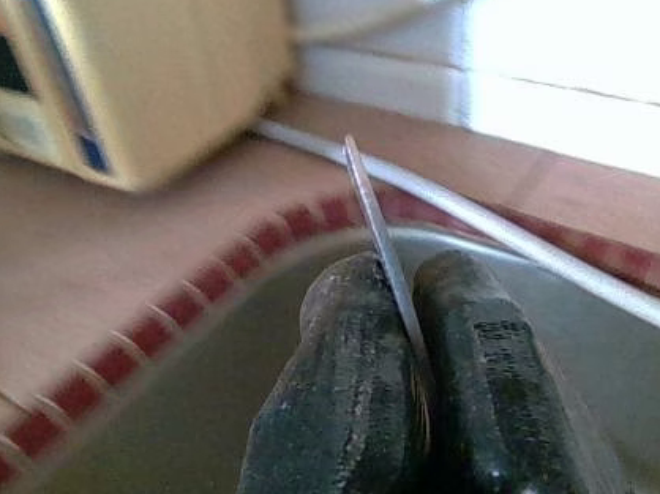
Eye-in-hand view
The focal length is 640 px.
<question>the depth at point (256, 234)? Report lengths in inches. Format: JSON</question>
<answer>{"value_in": 12.5}</answer>
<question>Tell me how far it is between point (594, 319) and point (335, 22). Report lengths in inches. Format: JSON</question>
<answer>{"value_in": 9.0}</answer>
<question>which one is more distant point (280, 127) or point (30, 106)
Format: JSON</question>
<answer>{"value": "point (280, 127)"}</answer>
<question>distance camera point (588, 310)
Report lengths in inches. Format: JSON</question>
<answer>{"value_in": 10.8}</answer>
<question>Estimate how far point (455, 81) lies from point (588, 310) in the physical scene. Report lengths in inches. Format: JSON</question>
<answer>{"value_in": 6.0}</answer>
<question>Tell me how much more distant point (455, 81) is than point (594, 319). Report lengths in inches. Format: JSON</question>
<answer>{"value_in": 3.3}</answer>
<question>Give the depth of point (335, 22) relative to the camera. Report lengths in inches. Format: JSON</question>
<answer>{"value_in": 15.1}</answer>
